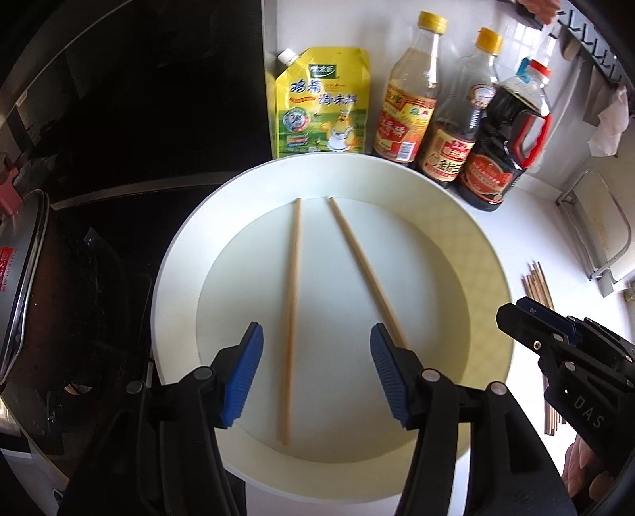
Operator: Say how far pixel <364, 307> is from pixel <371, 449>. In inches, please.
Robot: 4.9 in.
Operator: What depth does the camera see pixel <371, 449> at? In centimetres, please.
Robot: 15.0 cm.
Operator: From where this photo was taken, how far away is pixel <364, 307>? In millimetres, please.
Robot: 210 mm.
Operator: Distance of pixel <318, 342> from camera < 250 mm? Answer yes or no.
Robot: Yes.
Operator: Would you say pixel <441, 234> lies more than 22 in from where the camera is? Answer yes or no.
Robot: No.
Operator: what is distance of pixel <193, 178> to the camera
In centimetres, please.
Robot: 30.5 cm.
